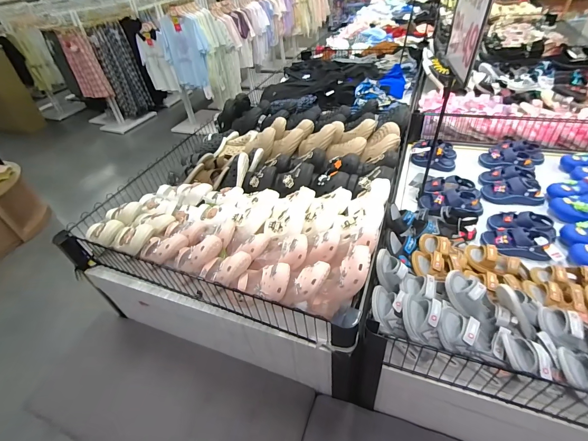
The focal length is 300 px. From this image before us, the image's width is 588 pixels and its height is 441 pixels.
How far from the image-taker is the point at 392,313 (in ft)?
2.308

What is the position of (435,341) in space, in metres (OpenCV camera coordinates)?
(0.322, 0.276, 0.694)

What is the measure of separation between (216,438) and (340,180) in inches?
36.51

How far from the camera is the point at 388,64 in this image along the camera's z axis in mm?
2111

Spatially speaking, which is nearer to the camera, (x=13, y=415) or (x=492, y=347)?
(x=492, y=347)

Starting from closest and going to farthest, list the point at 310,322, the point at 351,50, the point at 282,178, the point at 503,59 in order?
the point at 310,322 < the point at 282,178 < the point at 503,59 < the point at 351,50

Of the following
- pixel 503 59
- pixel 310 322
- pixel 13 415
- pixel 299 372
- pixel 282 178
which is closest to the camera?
pixel 310 322

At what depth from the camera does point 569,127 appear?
126.4 cm

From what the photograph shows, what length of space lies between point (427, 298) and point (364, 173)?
536mm

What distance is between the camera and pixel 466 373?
0.691 m

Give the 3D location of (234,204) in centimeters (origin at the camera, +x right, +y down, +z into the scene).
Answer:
(-21.1, -5.5, 108.4)

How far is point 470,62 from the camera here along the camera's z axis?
2.546 ft

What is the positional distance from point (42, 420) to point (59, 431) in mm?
90

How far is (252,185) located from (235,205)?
10.9 cm

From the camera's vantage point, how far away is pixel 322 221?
3.060 ft

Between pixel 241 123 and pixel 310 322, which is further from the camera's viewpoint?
pixel 241 123

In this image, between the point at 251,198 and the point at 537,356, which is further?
the point at 251,198

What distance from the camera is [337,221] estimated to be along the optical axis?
93.5 cm

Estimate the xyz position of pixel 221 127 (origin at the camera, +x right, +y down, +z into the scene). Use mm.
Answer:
(-386, -496, 1620)

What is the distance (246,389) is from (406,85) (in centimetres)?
188.6

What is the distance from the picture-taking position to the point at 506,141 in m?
1.381

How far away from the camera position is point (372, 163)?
110.7cm

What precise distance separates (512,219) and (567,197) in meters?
0.238
